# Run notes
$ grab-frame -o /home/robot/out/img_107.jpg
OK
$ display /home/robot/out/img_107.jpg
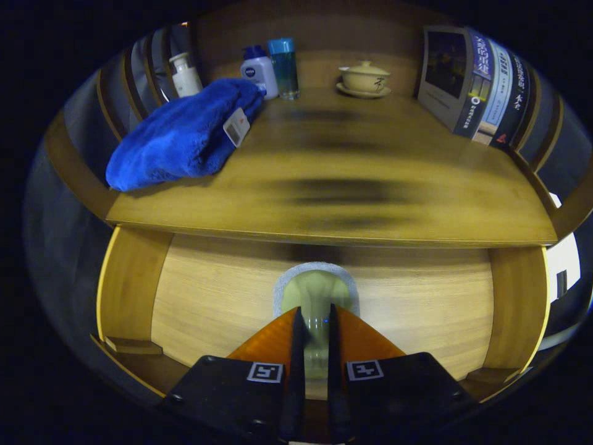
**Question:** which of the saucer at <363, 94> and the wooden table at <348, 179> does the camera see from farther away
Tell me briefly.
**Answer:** The saucer.

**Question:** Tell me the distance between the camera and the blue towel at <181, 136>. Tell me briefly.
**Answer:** Roughly 14.0 cm.

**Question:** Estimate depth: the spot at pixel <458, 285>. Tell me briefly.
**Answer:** Around 19.7 cm.

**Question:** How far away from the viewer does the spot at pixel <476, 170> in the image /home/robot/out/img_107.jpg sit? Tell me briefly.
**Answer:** I'd say 14.7 cm.

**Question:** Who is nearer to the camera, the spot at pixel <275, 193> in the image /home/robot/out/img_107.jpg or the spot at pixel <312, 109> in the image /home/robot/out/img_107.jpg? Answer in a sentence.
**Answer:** That would be the spot at pixel <275, 193> in the image /home/robot/out/img_107.jpg.

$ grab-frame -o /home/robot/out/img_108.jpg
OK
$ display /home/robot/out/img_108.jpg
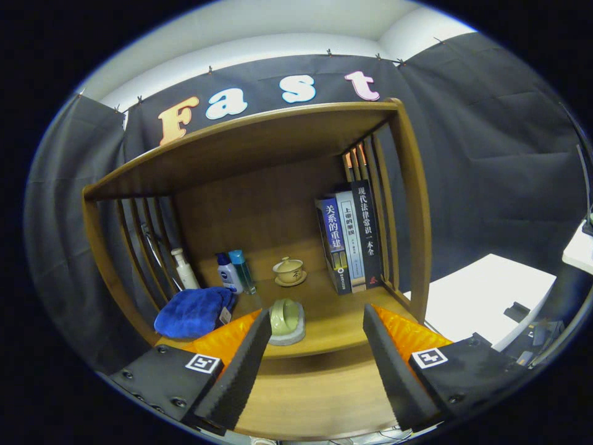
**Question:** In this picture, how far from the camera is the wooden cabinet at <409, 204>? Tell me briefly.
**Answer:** It's about 25.5 cm away.

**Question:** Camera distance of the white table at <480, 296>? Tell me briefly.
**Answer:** Roughly 37.8 cm.

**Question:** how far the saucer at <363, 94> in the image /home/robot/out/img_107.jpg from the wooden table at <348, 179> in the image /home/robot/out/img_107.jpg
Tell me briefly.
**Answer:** They're about 23.4 cm apart.

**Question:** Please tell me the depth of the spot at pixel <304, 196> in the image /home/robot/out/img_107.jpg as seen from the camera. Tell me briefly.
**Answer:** I'd say 15.3 cm.

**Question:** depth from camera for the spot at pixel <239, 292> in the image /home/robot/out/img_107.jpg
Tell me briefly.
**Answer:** Somewhere near 24.9 cm.

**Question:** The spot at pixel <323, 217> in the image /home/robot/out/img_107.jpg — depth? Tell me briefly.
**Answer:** Somewhere near 14.0 cm.

